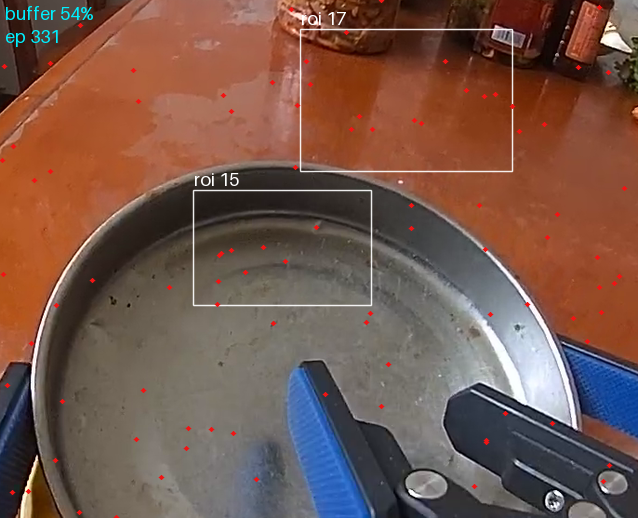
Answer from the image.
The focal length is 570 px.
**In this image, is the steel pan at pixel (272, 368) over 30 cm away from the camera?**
nope

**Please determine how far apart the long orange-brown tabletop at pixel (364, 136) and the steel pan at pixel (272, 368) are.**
~20.9 cm

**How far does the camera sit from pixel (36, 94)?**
~29.4 cm

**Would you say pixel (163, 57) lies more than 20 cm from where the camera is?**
yep

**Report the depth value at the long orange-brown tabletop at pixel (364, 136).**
~32.9 cm

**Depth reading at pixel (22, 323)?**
~18.3 cm

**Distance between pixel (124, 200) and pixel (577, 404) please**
~19.9 cm

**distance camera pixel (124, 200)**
~24.3 cm

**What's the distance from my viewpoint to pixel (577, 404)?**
~14.1 cm

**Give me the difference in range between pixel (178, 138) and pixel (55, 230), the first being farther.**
~6.8 cm

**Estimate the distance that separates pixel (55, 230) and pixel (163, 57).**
~18.3 cm

